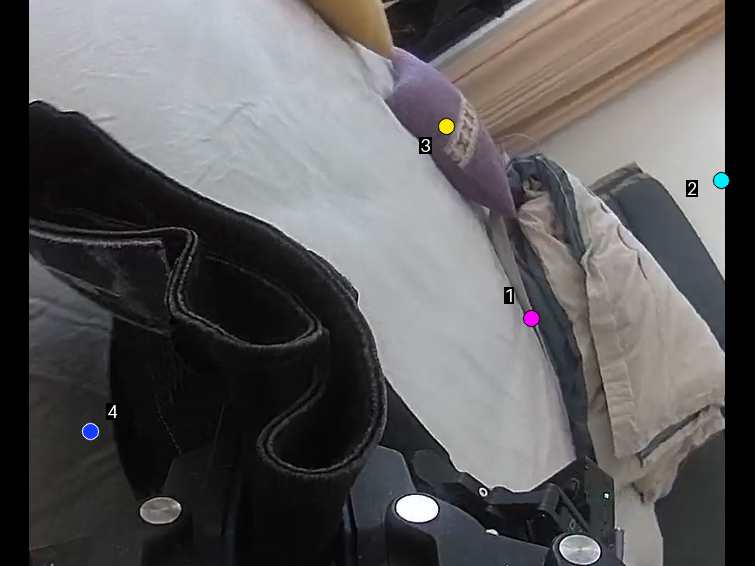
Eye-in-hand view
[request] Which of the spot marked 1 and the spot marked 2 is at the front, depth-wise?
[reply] The spot marked 1
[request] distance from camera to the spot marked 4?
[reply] 0.23 meters
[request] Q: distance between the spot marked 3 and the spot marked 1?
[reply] 0.51 meters
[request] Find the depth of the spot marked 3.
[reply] 1.14 meters
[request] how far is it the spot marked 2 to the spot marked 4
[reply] 2.76 meters
